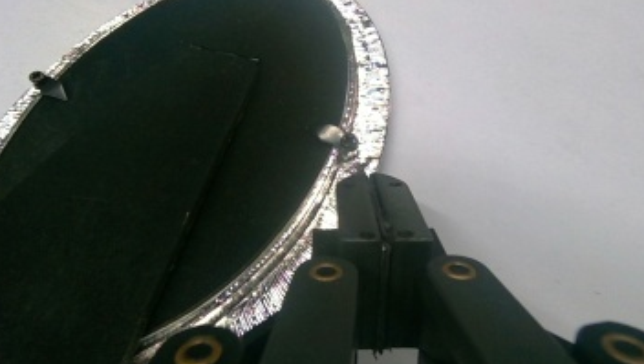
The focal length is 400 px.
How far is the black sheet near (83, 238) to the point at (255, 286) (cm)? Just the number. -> 4.5
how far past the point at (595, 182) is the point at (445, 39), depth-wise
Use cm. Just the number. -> 3.6
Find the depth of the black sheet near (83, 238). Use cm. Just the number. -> 9.9
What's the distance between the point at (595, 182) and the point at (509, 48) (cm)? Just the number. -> 6.1
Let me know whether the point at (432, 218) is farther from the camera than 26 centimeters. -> No.
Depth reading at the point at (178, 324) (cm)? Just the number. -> 8.8
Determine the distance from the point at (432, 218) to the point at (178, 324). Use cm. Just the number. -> 7.3
